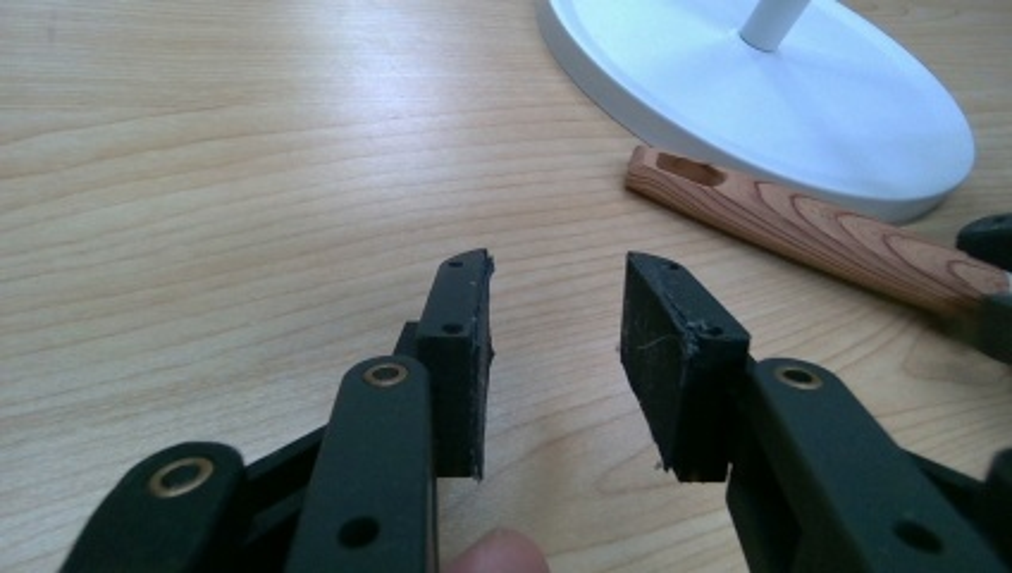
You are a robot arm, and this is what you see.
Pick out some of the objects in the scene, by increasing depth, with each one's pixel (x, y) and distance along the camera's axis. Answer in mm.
wooden handle: [941, 280], 153 mm
white round base stand: [812, 96], 224 mm

